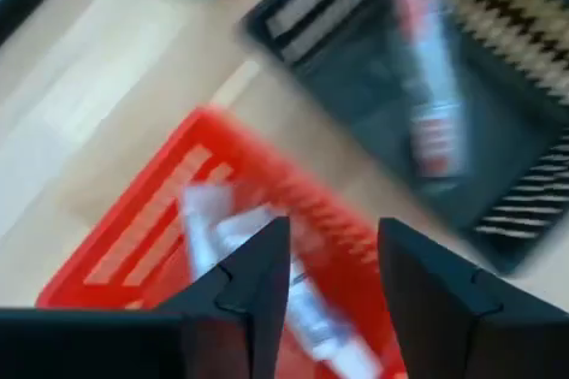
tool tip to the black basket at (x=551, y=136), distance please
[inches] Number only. 6.0
